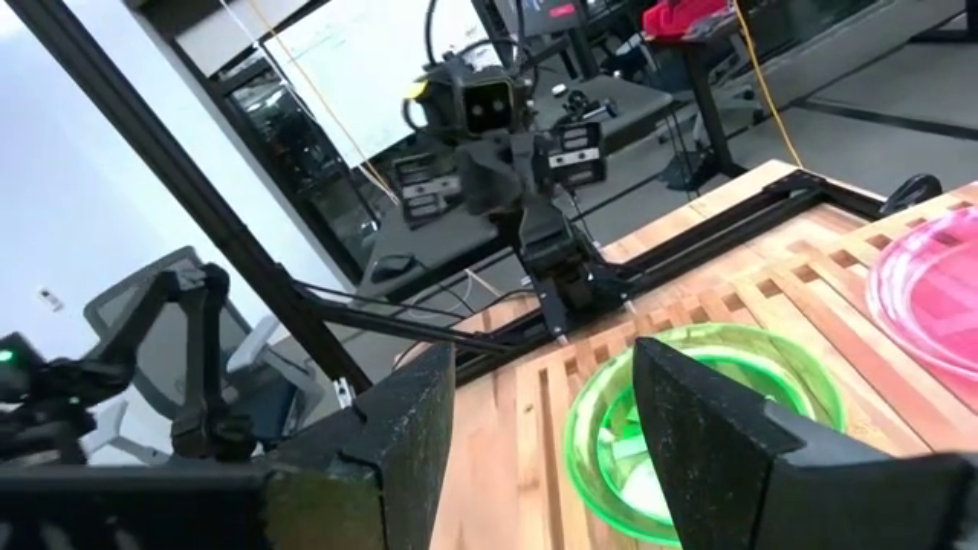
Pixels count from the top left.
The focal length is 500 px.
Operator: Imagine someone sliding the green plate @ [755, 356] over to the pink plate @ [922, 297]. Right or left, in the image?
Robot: right
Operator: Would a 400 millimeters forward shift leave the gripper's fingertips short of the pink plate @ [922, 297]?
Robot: Nope
